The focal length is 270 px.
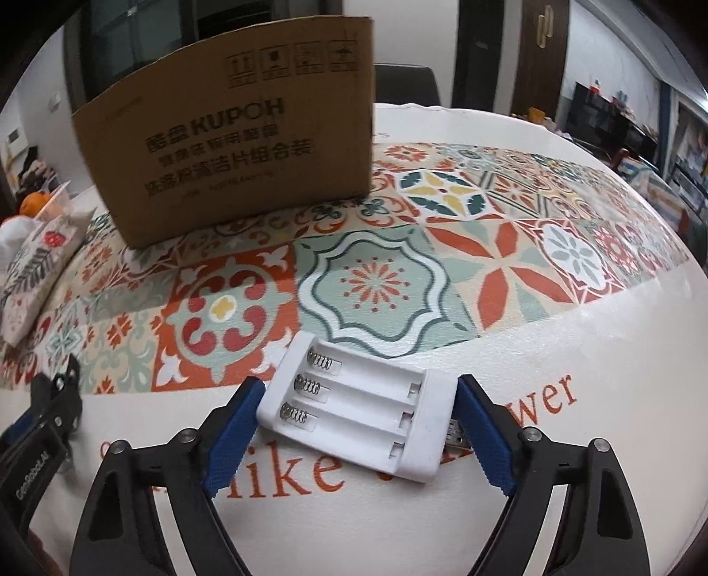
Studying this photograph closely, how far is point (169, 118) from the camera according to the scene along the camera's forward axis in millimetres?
114

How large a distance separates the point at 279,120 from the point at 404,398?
177mm

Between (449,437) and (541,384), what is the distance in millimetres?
60

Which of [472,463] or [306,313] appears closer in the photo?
[472,463]

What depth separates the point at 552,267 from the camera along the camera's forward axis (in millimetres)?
165

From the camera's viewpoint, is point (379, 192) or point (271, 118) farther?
point (379, 192)

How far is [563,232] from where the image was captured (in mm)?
194

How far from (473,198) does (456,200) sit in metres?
0.020

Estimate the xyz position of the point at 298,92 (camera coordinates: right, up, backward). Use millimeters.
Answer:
(-38, 134, -131)

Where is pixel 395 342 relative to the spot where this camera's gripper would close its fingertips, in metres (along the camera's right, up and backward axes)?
(0.017, 0.018, -0.003)

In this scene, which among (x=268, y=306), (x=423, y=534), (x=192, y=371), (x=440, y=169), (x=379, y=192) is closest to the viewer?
(x=423, y=534)

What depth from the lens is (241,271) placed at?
164mm

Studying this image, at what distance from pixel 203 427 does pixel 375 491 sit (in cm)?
6.9

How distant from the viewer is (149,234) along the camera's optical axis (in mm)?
179

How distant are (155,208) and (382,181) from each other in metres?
0.199

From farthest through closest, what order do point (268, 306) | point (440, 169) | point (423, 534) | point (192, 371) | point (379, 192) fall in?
point (440, 169), point (379, 192), point (268, 306), point (192, 371), point (423, 534)

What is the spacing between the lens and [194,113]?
0.119m

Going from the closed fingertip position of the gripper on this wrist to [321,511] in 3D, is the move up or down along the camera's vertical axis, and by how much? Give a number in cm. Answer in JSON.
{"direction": "down", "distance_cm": 4.5}

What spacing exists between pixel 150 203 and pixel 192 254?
6.0cm

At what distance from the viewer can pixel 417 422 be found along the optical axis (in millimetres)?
92

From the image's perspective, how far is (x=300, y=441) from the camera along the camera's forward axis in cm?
9.4

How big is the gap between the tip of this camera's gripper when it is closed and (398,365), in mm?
28

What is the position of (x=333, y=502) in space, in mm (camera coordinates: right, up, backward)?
(-10, -77, -87)

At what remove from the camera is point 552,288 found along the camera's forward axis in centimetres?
15.3

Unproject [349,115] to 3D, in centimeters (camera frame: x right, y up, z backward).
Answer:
(-0.6, 12.8, -15.2)

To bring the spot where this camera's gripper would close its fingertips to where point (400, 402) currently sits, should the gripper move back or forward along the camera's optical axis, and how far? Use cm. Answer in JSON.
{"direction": "back", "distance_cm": 2.9}

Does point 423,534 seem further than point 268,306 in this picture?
No
